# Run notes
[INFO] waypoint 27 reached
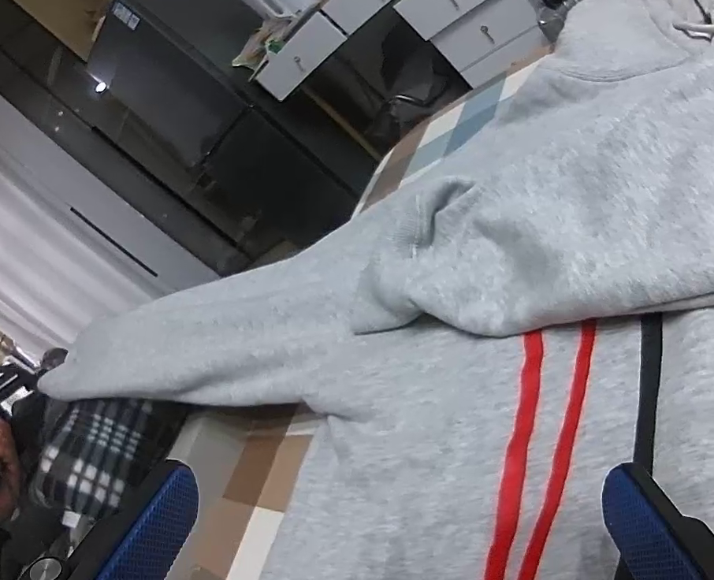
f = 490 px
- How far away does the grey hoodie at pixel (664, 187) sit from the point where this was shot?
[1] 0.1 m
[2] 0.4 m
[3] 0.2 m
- [3] 0.2 m
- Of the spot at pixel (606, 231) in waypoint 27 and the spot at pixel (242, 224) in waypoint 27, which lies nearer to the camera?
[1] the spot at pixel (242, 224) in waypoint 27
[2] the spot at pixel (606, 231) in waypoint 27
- [2] the spot at pixel (606, 231) in waypoint 27
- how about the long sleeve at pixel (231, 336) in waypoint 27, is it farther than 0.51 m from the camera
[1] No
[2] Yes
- [1] No
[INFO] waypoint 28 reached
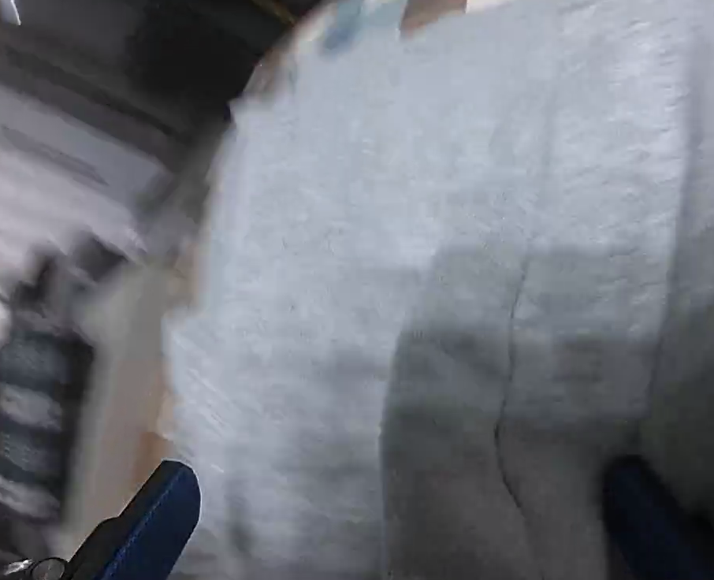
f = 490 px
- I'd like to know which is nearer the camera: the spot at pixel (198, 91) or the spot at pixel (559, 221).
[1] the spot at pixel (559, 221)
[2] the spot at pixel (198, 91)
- [1] the spot at pixel (559, 221)
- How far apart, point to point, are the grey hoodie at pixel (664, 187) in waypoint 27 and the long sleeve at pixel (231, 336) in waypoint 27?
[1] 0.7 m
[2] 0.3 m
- [2] 0.3 m
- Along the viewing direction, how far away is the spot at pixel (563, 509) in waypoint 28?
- 0.1 m.
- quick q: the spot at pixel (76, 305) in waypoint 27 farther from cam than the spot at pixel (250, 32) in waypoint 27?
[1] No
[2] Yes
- [2] Yes
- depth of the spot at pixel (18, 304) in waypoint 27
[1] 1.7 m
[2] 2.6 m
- [2] 2.6 m
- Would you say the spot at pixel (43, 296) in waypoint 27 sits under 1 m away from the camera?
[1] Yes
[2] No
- [2] No
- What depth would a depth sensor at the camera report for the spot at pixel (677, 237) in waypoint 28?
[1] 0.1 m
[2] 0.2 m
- [1] 0.1 m
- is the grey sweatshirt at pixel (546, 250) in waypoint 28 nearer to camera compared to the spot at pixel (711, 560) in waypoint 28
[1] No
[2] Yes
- [1] No
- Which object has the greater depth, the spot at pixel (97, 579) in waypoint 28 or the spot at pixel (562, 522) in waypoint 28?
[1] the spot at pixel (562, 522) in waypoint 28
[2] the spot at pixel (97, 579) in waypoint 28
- [1] the spot at pixel (562, 522) in waypoint 28
